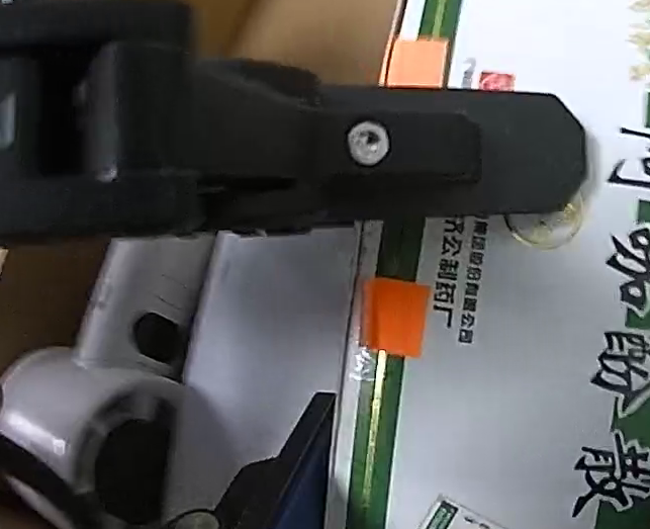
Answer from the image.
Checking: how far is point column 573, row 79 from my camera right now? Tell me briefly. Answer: Close to 9.7 cm.
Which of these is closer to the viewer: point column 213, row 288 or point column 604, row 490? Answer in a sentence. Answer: Point column 604, row 490 is in front.
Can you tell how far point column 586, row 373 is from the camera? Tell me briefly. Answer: Maybe 9.4 cm.
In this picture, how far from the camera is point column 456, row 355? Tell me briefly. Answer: Looks like 9.9 cm.
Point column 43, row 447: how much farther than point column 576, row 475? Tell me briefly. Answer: Close to 6.6 cm.
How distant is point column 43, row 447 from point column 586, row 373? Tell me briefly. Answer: 14.3 cm or so.
